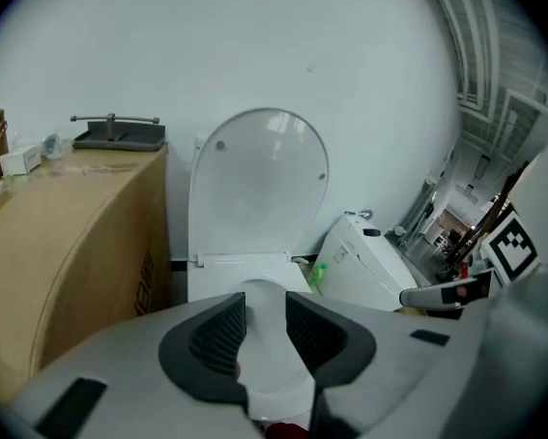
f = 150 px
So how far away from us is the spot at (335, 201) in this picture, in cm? About 85.4cm from the camera.
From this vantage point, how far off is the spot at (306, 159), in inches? About 13.8in.
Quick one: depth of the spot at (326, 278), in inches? It's about 36.2in away.
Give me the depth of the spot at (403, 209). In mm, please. The spot at (403, 209) sits about 1462mm away.
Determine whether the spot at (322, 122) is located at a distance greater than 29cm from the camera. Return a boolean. True
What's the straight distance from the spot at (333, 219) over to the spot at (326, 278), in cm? It's about 40.2cm.
